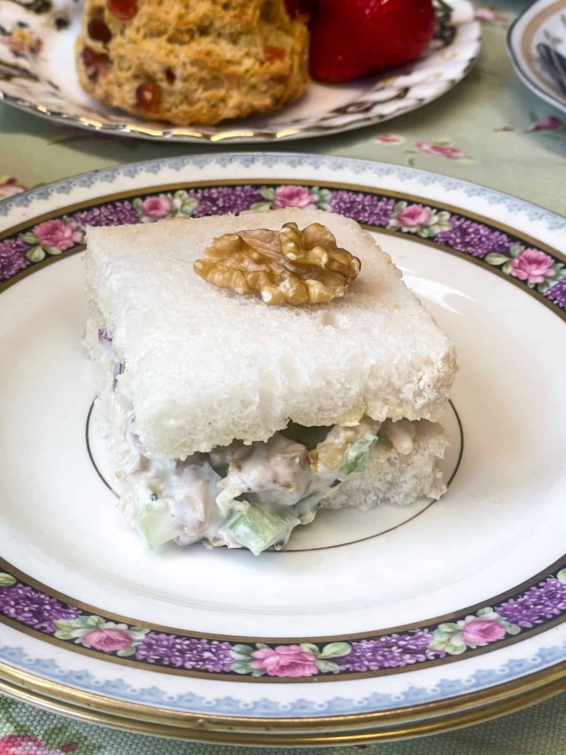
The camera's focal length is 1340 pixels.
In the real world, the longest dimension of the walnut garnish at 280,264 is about 0.03 metres.
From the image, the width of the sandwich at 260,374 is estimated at 0.07 metres.
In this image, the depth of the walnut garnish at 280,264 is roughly 0.27 metres.
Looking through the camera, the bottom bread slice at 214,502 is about 0.26 metres away.
